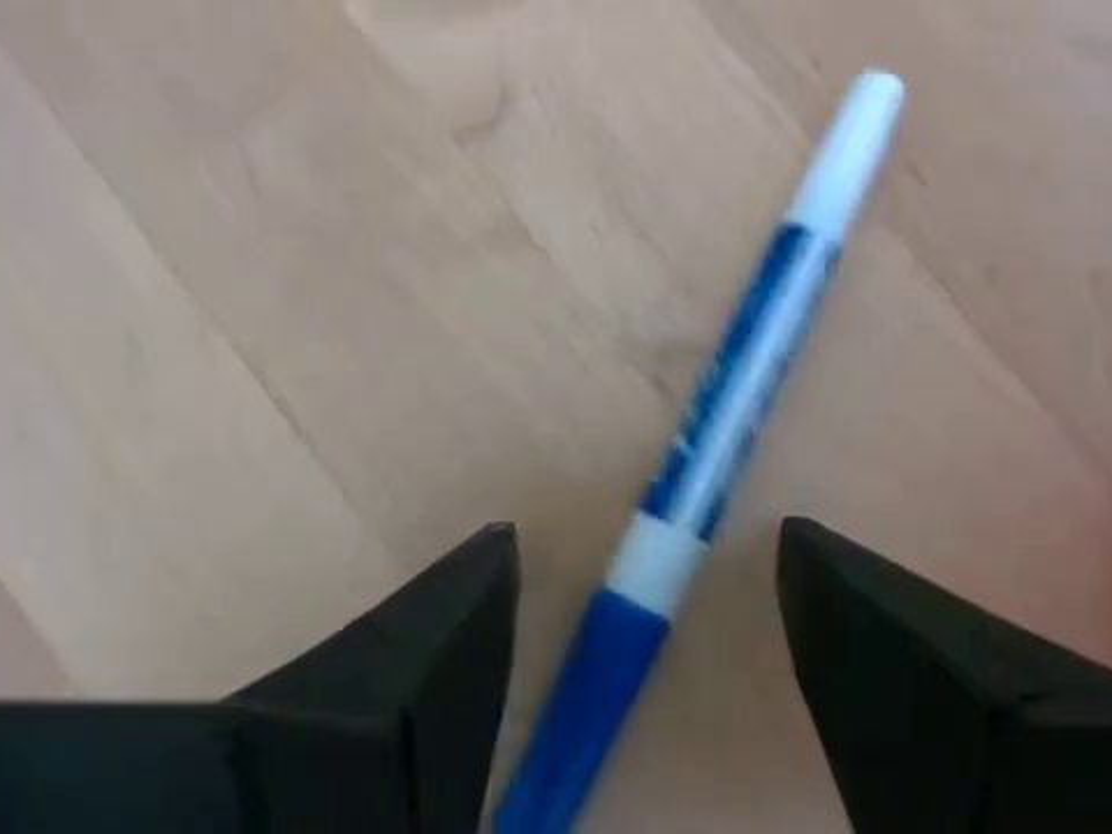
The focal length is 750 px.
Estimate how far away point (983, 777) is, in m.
0.061
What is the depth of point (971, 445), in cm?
11.5
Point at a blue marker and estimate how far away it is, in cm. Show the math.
Location: (717, 452)
Opposite edges: (671, 444), (741, 476)
Apparent size = √((741 − 671)² + (476 − 444)²) = 77 px
Physical size ≈ 1.1 cm
Depth = focal length × physical size ÷ apparent size = 750 × 1.1 ÷ 77 = 10.7 cm
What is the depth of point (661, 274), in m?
0.117
